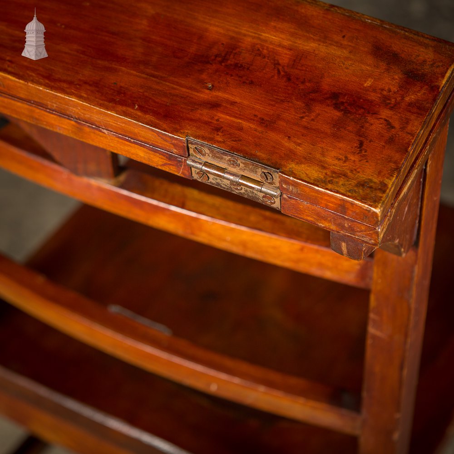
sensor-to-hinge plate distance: 55.4 centimeters.
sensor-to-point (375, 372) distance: 68.0 centimeters.
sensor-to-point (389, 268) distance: 60.6 centimeters.
